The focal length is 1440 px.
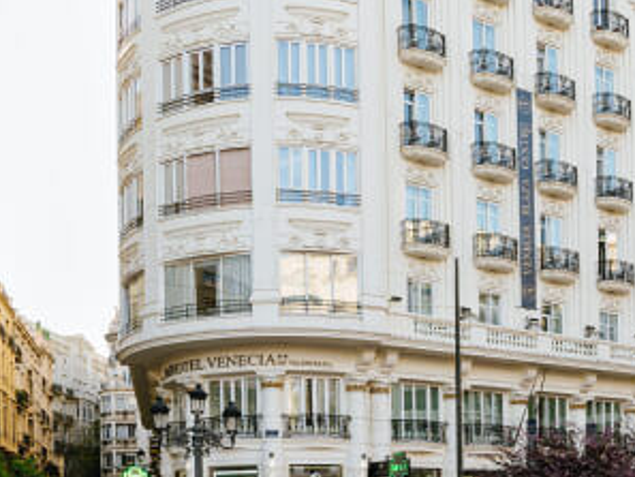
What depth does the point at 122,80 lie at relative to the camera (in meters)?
47.1

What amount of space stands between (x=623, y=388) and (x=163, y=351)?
18.1 meters

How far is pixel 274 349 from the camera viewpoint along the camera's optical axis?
41743 millimetres

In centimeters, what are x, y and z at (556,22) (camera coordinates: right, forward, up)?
(848, 5037, 764)

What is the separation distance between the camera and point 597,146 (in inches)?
2050

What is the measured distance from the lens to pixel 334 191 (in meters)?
42.7

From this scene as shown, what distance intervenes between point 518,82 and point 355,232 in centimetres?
983

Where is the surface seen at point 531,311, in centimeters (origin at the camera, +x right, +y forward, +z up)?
(718, 4844, -242)

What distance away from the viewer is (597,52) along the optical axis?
52442 mm

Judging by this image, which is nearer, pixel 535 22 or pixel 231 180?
pixel 231 180

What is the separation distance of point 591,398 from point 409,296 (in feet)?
32.7

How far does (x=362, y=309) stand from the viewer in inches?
1670

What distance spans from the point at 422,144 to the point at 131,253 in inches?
384

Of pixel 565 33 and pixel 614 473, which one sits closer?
pixel 614 473

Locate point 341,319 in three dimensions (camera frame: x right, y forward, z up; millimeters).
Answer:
(686, 41843, -2333)

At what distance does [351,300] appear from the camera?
42.5 meters

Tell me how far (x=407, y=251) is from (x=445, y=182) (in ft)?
10.1

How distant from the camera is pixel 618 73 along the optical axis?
53326 millimetres

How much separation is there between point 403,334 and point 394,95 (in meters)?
7.45

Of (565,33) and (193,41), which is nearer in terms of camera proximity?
(193,41)

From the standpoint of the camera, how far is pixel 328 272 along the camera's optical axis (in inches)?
1668
